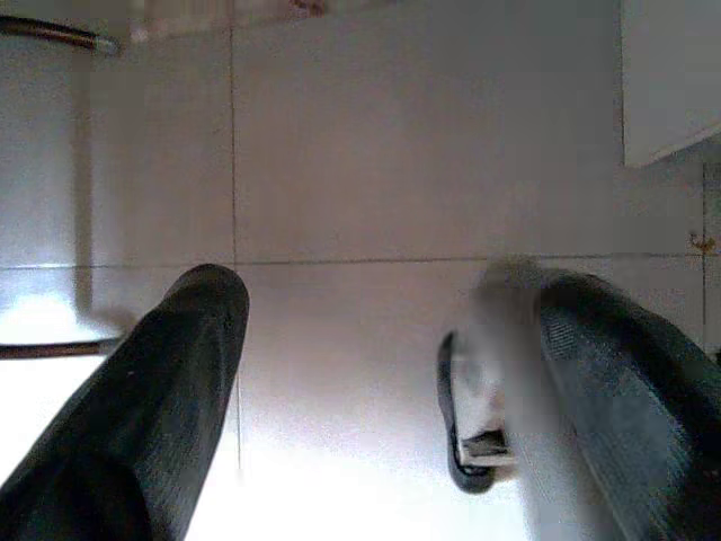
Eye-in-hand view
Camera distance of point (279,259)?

589 millimetres

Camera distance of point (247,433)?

605 millimetres

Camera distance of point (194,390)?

69 millimetres

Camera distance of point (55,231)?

631 millimetres

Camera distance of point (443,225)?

559 millimetres

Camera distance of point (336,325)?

582 millimetres

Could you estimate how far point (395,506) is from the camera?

580 millimetres

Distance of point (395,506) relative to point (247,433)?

217 millimetres

